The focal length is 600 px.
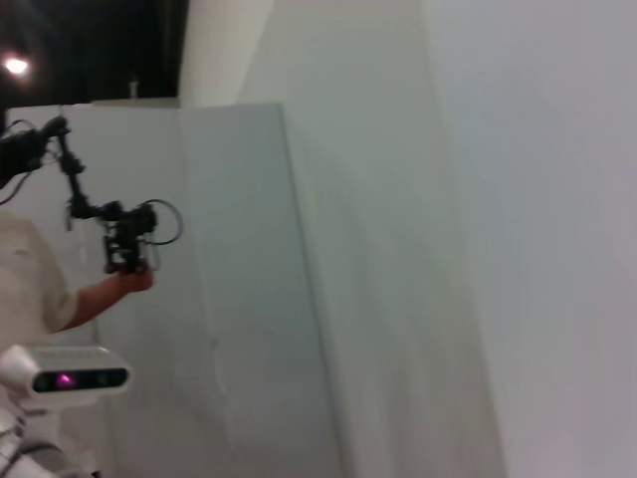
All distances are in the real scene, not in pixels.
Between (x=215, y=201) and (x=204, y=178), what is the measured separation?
8.9 centimetres

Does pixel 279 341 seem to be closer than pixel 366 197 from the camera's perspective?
No

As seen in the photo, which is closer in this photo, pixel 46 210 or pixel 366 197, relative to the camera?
pixel 366 197

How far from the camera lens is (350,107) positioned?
155.6 centimetres

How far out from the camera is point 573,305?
2.184ft

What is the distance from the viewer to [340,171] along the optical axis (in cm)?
169.3

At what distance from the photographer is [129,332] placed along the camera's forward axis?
6.447ft

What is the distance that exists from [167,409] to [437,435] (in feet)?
3.16

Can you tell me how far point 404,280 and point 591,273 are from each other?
786 mm

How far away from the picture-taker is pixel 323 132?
1.78 meters

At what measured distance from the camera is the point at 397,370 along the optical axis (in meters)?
1.53

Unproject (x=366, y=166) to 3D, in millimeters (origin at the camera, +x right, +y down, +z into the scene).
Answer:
(105, -186, 1516)

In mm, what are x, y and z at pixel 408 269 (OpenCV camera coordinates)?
(192, 66, 1385)

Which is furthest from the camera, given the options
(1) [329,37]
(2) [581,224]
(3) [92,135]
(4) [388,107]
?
(3) [92,135]

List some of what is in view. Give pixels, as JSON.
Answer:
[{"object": "person", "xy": [41, 289]}]

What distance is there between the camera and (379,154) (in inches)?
56.51

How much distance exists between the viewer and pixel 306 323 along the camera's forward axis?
6.787 ft

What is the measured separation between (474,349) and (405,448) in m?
0.50
